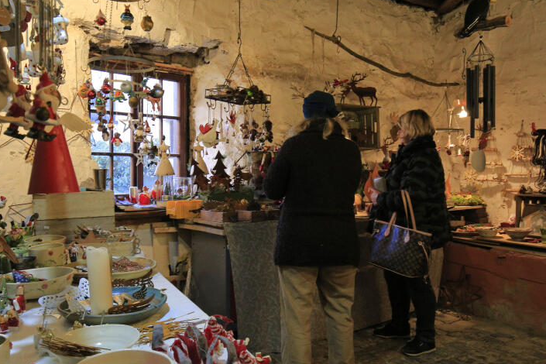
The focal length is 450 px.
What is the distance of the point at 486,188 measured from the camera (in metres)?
4.98

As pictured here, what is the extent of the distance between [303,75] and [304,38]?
0.37 metres

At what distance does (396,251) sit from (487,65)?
2.18 metres

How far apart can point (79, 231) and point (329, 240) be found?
4.67ft

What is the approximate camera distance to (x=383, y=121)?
5.00 meters

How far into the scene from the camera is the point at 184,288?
3.64 m

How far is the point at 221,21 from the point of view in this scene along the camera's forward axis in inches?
151

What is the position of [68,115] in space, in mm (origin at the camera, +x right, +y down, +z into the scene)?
(-458, -148, 969)

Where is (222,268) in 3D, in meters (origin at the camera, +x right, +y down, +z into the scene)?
(-0.35, 0.60, 3.10)

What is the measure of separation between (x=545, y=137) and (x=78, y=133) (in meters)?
4.10

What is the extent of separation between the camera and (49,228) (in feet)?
8.81

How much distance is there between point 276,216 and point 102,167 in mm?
1477

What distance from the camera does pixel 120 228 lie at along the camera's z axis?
2.83 m

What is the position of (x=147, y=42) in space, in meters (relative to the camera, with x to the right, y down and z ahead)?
(-1.04, -1.15, 3.60)

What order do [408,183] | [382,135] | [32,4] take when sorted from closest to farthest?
[32,4] → [408,183] → [382,135]

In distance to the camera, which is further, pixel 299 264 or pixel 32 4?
pixel 299 264

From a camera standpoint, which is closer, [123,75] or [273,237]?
[273,237]

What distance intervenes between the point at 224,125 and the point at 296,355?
228cm

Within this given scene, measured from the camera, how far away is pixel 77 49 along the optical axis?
3119mm

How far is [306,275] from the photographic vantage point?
233cm

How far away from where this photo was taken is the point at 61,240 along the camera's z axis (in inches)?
91.3

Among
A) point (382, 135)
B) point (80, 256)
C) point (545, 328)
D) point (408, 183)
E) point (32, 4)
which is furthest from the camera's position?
point (382, 135)

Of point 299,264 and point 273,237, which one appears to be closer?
point 299,264
